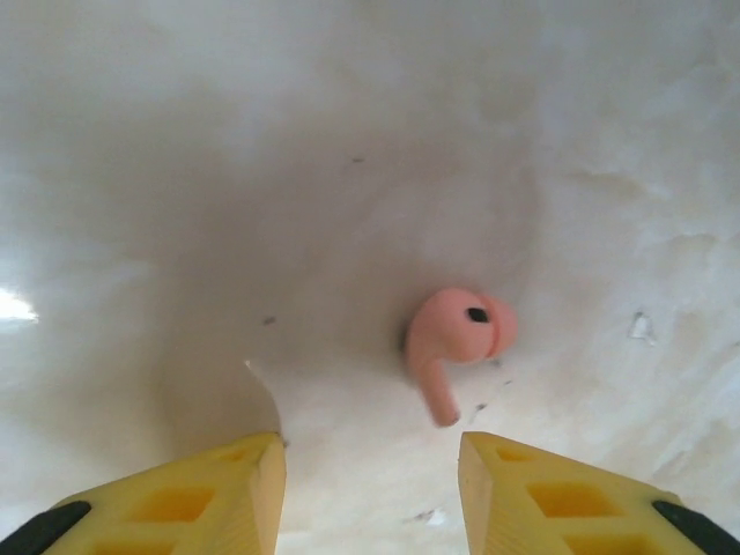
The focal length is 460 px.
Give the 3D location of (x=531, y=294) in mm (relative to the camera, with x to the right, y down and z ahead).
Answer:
(37, 3, 105)

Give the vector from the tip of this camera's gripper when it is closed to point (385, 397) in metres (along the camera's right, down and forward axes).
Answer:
(0.003, -0.010, 0.009)

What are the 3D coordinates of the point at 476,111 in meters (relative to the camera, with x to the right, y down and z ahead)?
(0.019, -0.031, 0.082)

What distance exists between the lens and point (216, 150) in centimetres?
6.9

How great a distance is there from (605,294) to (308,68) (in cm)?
9.0

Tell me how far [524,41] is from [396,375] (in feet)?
0.229

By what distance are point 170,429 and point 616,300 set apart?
109 millimetres

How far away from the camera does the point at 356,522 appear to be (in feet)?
0.380

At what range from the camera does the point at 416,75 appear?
2.97 inches

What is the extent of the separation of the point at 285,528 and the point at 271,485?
0.033 metres

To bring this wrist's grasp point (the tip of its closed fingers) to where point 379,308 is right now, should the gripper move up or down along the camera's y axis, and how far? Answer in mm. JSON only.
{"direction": "up", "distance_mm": 30}

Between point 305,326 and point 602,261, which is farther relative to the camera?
point 602,261

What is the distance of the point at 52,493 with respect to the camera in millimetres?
82

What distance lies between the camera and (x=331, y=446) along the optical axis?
10.2 cm

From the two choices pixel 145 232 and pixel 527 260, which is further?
pixel 527 260

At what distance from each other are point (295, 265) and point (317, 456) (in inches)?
1.84

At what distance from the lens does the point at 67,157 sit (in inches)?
2.47

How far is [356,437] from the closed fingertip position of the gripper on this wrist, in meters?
0.011

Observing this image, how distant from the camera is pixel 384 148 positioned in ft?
0.258

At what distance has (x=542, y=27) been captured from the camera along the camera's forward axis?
0.262 feet

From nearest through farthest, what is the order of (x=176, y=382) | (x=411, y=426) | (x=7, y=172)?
(x=7, y=172)
(x=176, y=382)
(x=411, y=426)

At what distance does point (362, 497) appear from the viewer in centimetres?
11.3

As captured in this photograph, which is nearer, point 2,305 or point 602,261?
point 2,305

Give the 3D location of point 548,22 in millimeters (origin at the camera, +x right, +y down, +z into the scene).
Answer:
(32, -46, 80)

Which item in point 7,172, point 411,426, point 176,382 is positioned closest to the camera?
point 7,172

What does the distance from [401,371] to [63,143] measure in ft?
0.242

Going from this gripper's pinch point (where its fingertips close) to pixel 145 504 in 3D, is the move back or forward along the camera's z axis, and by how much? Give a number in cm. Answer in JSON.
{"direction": "back", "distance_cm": 2.6}
